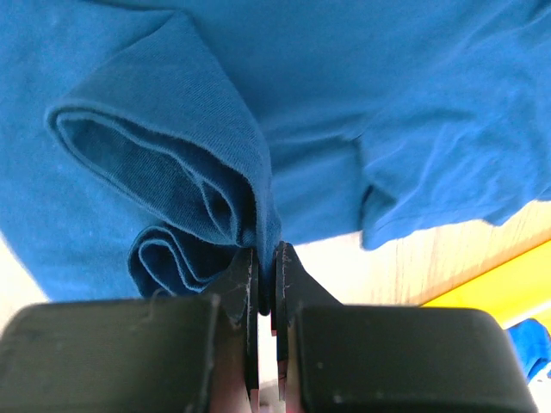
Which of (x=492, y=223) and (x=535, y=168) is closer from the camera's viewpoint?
(x=535, y=168)

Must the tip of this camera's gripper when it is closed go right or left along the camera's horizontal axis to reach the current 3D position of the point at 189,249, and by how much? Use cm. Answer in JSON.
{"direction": "left", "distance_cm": 3.9}

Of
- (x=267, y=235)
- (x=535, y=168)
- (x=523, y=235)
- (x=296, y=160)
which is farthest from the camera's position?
(x=523, y=235)

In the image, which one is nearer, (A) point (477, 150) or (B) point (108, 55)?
(B) point (108, 55)

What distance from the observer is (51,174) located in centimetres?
18.0

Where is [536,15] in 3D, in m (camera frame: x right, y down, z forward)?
(0.144, -0.106, 0.185)

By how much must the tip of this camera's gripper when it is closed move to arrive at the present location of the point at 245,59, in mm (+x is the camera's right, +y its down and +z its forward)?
(-12, -89, 13)

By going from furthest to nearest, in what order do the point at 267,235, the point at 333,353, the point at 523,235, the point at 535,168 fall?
the point at 523,235
the point at 535,168
the point at 267,235
the point at 333,353

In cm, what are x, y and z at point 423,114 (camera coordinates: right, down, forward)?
(9.2, -5.8, 21.1)

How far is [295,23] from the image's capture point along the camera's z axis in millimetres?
159

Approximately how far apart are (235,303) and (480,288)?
15.07 inches

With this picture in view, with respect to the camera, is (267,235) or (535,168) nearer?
(267,235)

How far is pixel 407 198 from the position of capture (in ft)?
0.794

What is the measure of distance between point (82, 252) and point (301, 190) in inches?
5.64

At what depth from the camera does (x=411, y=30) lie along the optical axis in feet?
0.574

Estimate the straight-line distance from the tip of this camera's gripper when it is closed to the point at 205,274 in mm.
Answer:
39

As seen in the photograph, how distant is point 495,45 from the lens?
198mm

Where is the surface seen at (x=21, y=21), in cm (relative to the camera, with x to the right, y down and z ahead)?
(-10.6, -7.6, 13.8)

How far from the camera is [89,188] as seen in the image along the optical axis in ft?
0.607

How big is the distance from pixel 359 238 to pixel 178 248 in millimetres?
172

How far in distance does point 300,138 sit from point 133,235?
112mm

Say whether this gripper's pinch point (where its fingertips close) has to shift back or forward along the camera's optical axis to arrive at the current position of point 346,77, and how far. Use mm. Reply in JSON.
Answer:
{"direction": "forward", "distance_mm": 30}

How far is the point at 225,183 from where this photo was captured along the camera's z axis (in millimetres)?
129

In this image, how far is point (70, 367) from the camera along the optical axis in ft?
0.100

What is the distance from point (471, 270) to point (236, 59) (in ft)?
1.153

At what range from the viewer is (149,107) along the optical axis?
11.7 centimetres

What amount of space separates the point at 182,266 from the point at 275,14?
12.8cm
